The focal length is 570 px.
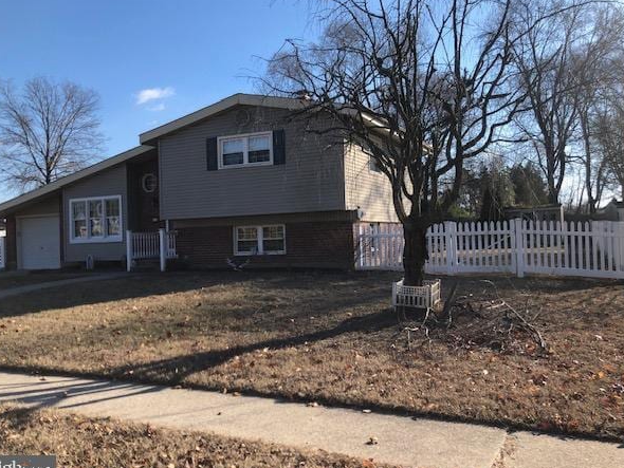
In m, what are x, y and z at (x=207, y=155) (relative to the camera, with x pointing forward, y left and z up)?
(16.89, 3.11, 2.34)

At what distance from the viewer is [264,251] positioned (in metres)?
16.8

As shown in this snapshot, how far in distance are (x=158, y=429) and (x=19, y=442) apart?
43.1 inches

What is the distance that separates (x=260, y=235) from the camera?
17001mm

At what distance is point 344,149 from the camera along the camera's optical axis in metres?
14.8

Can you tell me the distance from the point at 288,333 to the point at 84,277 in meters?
11.2

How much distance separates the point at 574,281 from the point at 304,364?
300 inches

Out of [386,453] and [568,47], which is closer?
[386,453]

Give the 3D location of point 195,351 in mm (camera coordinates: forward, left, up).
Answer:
(7635, 1574, -1581)

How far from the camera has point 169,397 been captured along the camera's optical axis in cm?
591

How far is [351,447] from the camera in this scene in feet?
14.6

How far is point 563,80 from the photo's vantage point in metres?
10.2

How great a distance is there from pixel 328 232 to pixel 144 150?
7.88m

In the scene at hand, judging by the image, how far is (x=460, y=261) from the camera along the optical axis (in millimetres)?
13514

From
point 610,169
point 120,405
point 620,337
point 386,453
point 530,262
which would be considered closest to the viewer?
point 386,453

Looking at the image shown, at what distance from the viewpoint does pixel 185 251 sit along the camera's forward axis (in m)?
17.8

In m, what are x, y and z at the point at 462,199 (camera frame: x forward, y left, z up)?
(38.73, -10.32, 2.39)

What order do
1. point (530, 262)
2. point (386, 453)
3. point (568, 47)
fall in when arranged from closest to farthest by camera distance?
1. point (386, 453)
2. point (568, 47)
3. point (530, 262)

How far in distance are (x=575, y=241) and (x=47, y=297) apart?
39.9 ft

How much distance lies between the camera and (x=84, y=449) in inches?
176

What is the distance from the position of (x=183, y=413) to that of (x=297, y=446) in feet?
4.67

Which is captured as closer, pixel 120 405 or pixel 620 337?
pixel 120 405

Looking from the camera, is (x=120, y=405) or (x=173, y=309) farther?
(x=173, y=309)
